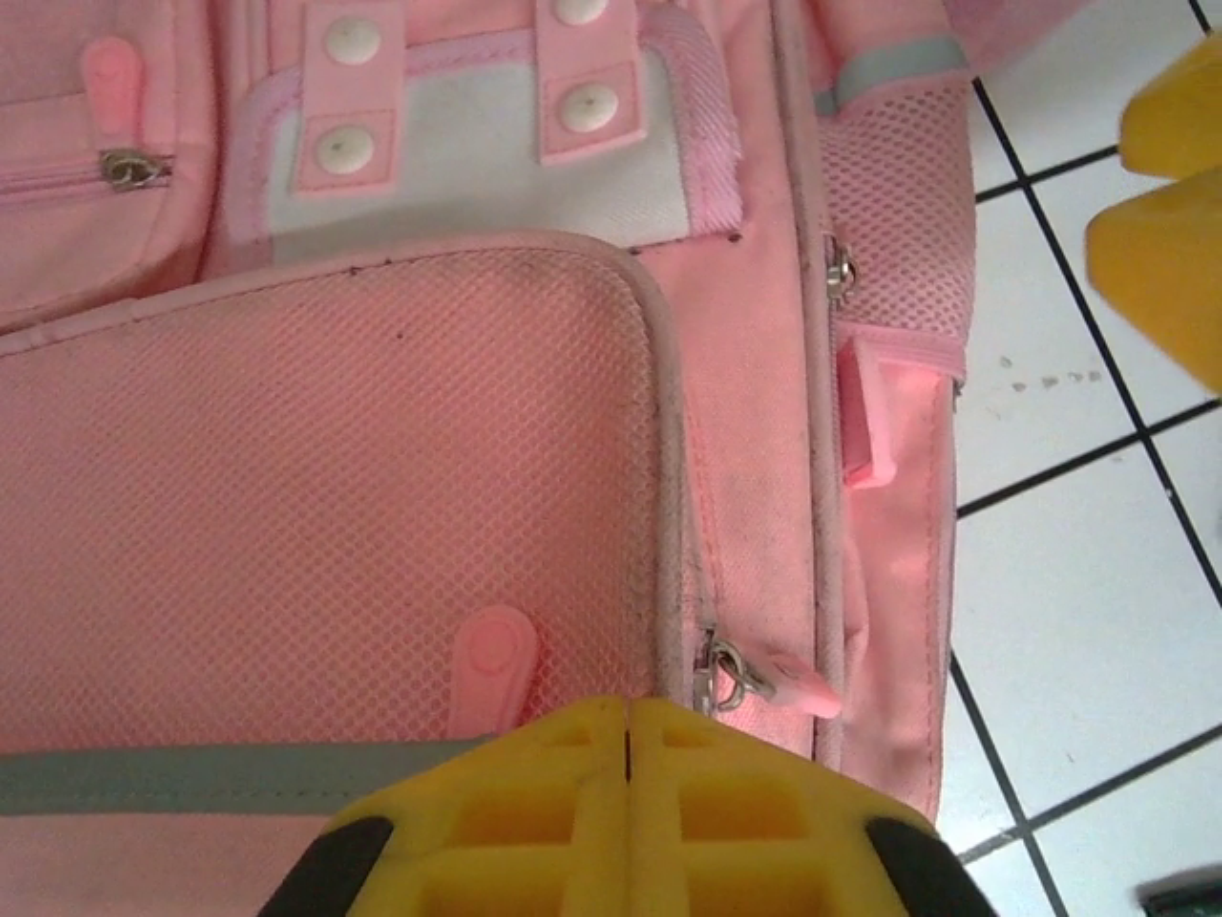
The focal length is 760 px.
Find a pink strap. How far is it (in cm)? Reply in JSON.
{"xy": [587, 56], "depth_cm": 17.6}
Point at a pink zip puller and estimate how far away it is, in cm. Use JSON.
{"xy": [493, 640], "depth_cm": 12.5}
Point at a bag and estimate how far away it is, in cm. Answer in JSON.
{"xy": [545, 396], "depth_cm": 13.8}
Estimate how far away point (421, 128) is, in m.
0.18
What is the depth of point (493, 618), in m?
0.13
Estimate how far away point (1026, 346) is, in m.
0.26
